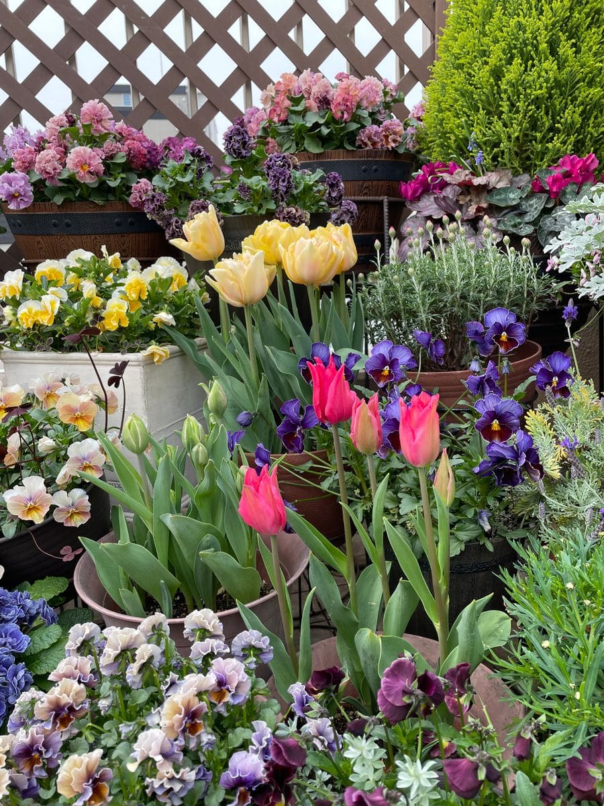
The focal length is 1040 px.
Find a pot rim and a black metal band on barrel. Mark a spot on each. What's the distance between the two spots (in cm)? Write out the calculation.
Pot rim: at (173, 620), depth ~ 106.1 cm
Black metal band on barrel: at (80, 222), depth ~ 201.0 cm
Difference across the image ~ 64.6 cm
Depth difference = 201.0 - 106.1 = 94.9 cm
Distance = sqrt(difference across the image**2 + depth difference**2) = sqrt(64.6**2 + 94.9**2) = 114.8 cm
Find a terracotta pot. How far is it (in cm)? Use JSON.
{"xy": [176, 625], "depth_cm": 107.2}
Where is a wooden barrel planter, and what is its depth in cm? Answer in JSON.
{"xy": [371, 185], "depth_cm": 217.2}
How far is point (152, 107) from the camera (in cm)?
259.0
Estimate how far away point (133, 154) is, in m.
2.093
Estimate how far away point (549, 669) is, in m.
0.927
